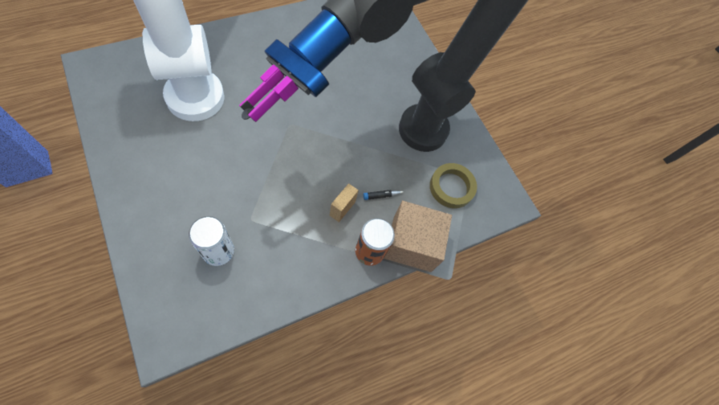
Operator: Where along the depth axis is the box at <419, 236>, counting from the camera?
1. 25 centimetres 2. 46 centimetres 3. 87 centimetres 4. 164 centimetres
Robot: 3.
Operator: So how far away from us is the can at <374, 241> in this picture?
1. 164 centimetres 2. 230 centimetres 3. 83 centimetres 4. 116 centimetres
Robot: 3.
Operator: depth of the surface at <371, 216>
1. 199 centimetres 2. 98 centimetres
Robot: 2.
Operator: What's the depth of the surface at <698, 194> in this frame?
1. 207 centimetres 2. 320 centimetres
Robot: 1.
